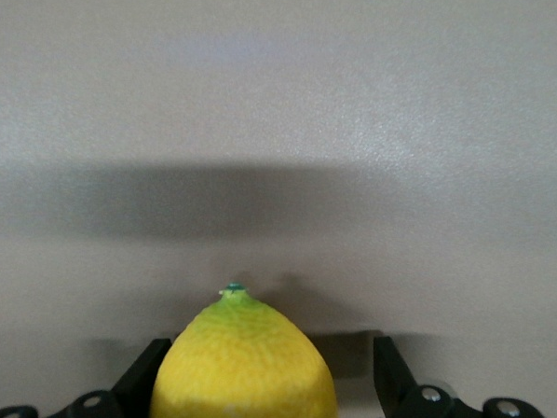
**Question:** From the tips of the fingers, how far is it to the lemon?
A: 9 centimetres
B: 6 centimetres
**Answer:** B: 6 centimetres

